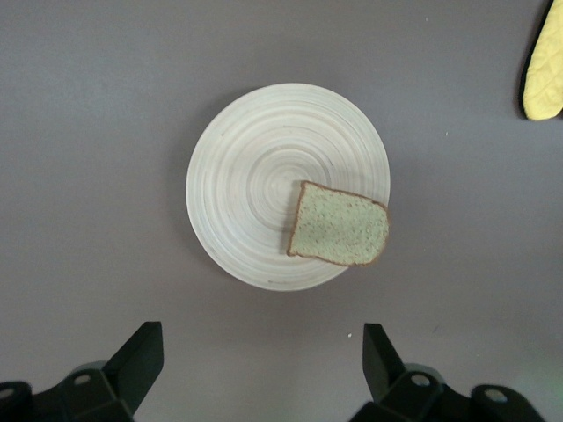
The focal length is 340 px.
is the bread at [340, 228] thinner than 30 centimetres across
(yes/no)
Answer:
yes
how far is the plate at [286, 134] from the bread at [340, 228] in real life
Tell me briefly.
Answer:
~16.2 centimetres
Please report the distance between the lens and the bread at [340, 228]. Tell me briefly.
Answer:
Somewhere near 51.7 centimetres.
